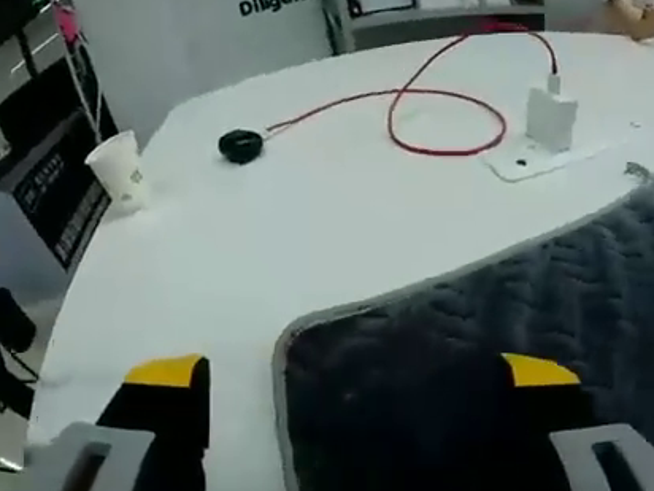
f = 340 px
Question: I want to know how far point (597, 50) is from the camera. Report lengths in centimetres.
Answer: 53.8

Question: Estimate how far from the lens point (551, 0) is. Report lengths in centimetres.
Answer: 96.4

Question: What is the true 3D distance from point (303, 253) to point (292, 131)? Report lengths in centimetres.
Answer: 23.1

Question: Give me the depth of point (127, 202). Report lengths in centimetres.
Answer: 34.9

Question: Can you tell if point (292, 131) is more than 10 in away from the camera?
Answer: Yes

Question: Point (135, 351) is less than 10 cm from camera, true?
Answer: No

